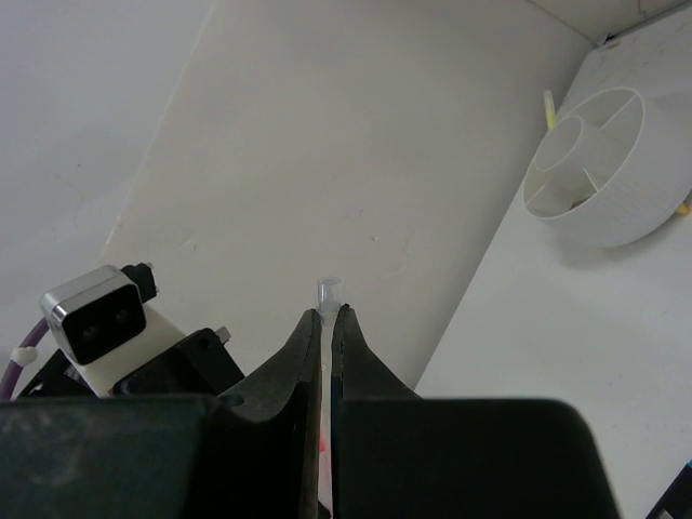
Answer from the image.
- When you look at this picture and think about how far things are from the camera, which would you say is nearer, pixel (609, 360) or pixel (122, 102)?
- Pixel (609, 360).
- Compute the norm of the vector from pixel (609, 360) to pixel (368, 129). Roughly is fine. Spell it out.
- Four hundred seventy-one millimetres.
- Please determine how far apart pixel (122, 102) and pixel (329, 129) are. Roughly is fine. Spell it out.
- Three hundred sixteen millimetres.
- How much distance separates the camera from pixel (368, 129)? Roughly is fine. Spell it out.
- Six hundred eighty-six millimetres.
